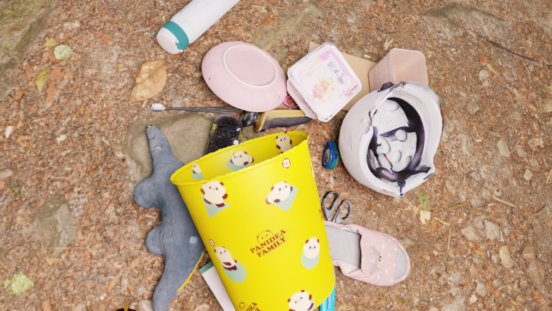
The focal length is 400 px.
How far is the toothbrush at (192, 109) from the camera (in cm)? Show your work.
Edges: (150, 107), (237, 110)
Real size parallel to the image plane ≈ 18.2 cm
Size in the image = sqrt((237 - 150)^2 + (110 - 107)^2) = 87 px
Distance from the camera = focal length * real size / size in the image = 400 * 18.2 / 87 = 83.7 cm
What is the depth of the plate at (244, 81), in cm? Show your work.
Edges: (202, 77), (285, 77)
Real size parallel to the image plane ≈ 17.5 cm
Size in the image = 285 - 202 = 83 px
Distance from the camera = focal length * real size / size in the image = 400 * 17.5 / 83 = 84.3 cm
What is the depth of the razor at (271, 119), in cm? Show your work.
Edges: (241, 122), (310, 118)
Real size parallel to the image plane ≈ 15.0 cm
Size in the image = sqrt((310 - 241)^2 + (122 - 118)^2) = 69 px
Distance from the camera = focal length * real size / size in the image = 400 * 15.0 / 69 = 87.0 cm
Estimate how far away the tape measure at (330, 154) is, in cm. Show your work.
Edges: (333, 140), (328, 168)
Real size parallel to the image plane ≈ 6.3 cm
Size in the image = sqrt((333 - 328)^2 + (168 - 140)^2) = 28 px
Distance from the camera = focal length * real size / size in the image = 400 * 6.3 / 28 = 90.0 cm
